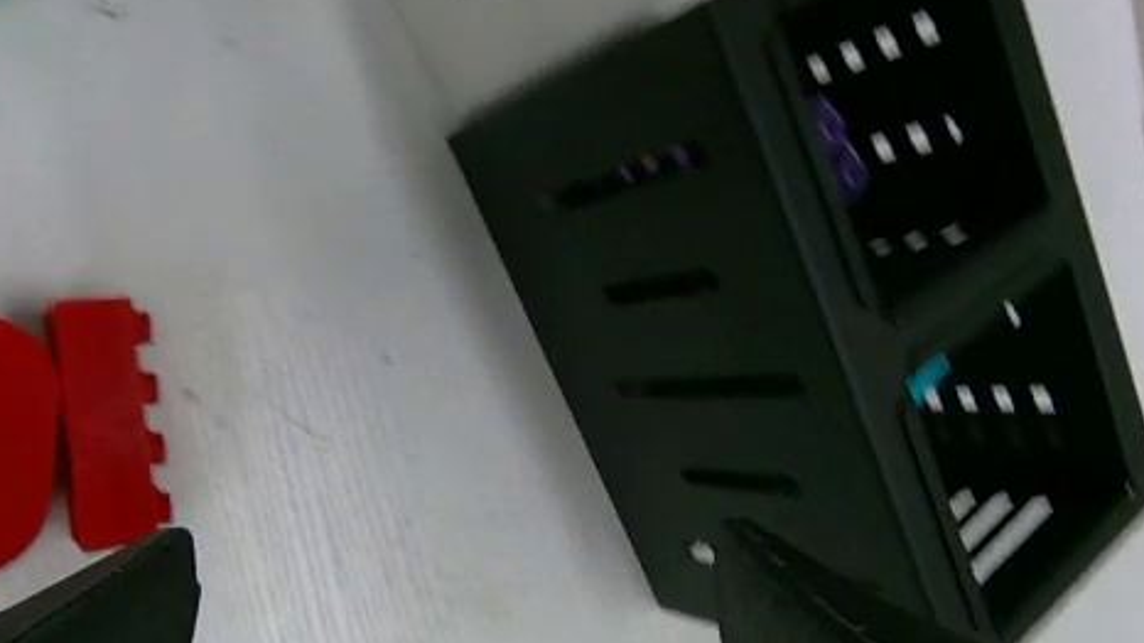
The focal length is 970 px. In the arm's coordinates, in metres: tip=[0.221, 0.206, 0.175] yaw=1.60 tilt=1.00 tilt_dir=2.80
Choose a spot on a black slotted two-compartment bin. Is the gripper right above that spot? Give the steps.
Black slotted two-compartment bin: at (786, 219)
Going straight down, the gripper lands at: (213, 500)
Offset right in the image: about 0.097 m
Offset up in the image: about 0.065 m
Image right, in the arm's axes = (cos(yaw), sin(yaw)) = (cos(1.60), sin(1.60)) = (-0.029, 1.000)
Image up, in the arm's axes = (-sin(yaw), cos(yaw)) = (-1.000, -0.029)
Move = offset right * image right + offset up * image up = 0.097 * (-0.029, 1.000) + 0.065 * (-1.000, -0.029) = (-0.068, 0.095) m
New position = tip + move = (0.221, 0.206) + (-0.068, 0.095) = (0.153, 0.301) m
Length of the move = sqrt((-0.068)^2 + 0.095^2) = 0.117 m
Lined up (within 0.02 m)? 0.117 >= 0.02, so no
